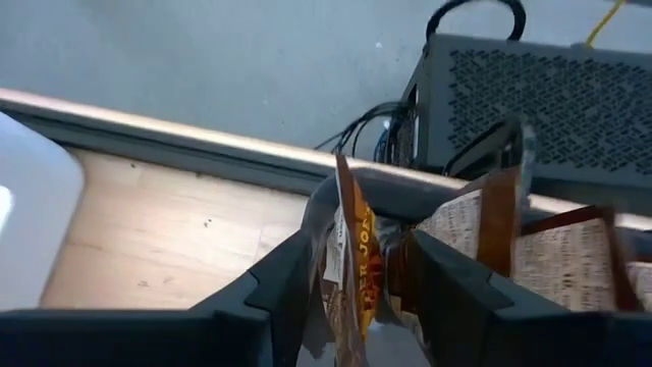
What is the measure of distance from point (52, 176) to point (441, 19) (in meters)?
1.174

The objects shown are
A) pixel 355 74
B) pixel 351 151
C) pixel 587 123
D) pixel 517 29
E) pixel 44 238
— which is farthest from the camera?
pixel 355 74

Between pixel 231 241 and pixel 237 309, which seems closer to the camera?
pixel 237 309

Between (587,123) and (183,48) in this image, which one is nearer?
(587,123)

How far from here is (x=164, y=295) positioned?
21.3 cm

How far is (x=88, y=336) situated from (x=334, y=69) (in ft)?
3.936

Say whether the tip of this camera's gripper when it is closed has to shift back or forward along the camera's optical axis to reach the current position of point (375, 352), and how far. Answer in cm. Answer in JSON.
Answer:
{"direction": "forward", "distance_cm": 9.2}

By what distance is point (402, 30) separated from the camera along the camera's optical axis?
3.923 feet

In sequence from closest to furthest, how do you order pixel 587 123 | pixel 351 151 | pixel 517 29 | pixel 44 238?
pixel 44 238 < pixel 587 123 < pixel 351 151 < pixel 517 29

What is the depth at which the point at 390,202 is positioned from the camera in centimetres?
20.3

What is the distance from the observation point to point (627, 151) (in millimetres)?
518

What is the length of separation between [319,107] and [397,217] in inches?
37.83

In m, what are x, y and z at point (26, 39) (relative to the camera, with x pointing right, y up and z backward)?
(-1.067, 0.521, -1.165)

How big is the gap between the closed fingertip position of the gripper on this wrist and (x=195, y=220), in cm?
15.1

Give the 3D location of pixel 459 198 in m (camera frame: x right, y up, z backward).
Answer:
(0.055, -0.005, -0.136)

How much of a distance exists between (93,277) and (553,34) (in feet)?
5.006

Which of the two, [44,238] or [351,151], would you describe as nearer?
[44,238]

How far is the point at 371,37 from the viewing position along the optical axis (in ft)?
3.896

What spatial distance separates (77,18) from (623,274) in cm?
160.6

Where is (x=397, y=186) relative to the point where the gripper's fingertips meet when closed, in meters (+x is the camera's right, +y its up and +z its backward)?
(0.032, 0.018, -0.087)

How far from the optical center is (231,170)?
21.7cm

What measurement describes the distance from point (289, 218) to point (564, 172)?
19.46 inches

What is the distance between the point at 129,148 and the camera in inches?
8.70

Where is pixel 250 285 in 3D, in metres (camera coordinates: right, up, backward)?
(-0.016, -0.020, -0.067)

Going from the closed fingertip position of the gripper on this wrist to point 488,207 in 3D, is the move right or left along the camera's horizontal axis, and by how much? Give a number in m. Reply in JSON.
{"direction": "right", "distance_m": 0.049}

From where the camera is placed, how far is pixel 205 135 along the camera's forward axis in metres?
0.225

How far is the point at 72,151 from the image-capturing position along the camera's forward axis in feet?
0.753
